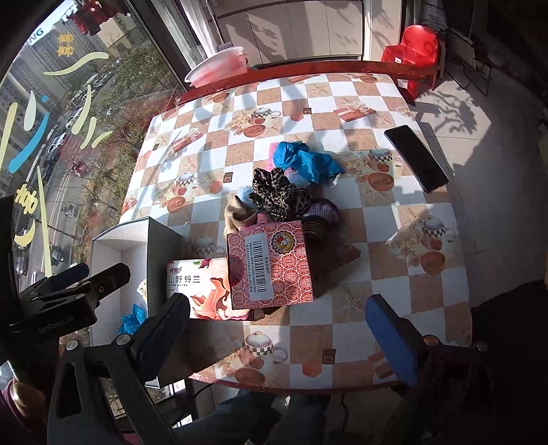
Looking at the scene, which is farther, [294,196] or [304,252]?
[294,196]

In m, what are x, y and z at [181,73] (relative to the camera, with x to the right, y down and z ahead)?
(-0.585, -0.995, 0.928)

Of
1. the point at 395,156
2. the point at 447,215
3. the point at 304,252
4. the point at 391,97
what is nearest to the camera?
the point at 304,252

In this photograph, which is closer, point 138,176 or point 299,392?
point 299,392

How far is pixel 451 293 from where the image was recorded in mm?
259

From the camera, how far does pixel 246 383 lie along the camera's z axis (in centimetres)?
28.7

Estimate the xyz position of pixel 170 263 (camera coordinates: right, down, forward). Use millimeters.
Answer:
(-173, 48, 314)

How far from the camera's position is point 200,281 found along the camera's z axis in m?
0.291

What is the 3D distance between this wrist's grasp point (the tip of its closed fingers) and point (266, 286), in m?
0.059

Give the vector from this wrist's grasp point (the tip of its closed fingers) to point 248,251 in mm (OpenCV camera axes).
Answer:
(-27, -21, 70)

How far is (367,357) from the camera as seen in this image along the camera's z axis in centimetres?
26.3

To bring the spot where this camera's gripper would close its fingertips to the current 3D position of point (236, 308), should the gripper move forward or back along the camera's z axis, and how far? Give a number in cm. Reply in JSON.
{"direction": "forward", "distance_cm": 5.7}

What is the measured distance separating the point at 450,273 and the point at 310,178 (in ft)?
0.988

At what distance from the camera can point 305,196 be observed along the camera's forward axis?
11.70 inches

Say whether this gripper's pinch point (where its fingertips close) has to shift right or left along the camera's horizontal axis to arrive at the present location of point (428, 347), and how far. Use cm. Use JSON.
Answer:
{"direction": "right", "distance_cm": 6.2}

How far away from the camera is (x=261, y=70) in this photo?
0.694m

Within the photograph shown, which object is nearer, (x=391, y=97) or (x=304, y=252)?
(x=304, y=252)

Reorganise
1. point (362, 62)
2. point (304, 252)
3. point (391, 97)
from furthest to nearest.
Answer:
point (362, 62)
point (391, 97)
point (304, 252)

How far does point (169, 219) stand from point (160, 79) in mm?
996

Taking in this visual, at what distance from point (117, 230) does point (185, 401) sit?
741 millimetres

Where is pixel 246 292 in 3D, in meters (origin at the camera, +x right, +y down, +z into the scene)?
(-0.027, 0.053, 0.189)

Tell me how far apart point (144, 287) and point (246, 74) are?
87.8 cm

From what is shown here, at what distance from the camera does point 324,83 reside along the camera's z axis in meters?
0.450

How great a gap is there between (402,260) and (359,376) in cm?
19.9

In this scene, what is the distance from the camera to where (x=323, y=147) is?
0.396 metres

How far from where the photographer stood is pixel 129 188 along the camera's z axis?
0.492 metres

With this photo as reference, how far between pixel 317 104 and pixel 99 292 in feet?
1.758
